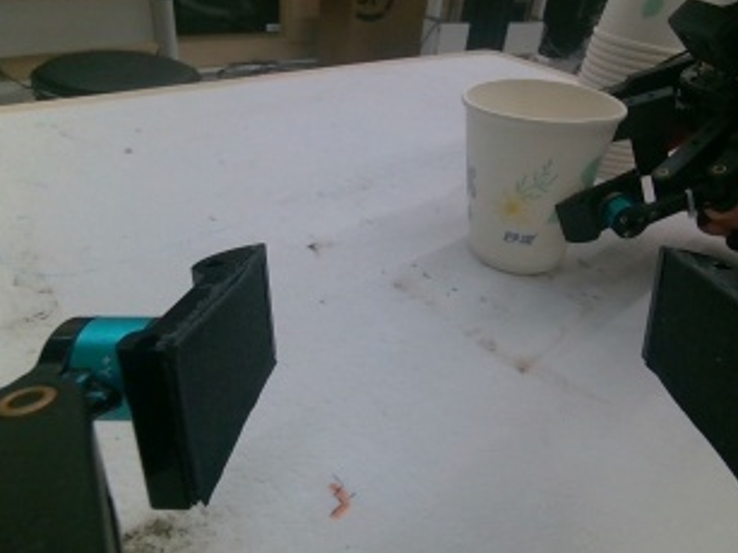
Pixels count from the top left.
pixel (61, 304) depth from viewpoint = 0.219 m
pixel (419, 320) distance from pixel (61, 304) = 0.146 m
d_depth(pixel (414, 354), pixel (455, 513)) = 0.054 m
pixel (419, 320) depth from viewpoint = 0.228 m
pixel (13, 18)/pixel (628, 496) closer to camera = Pixel (628, 496)
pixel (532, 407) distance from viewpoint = 0.193 m
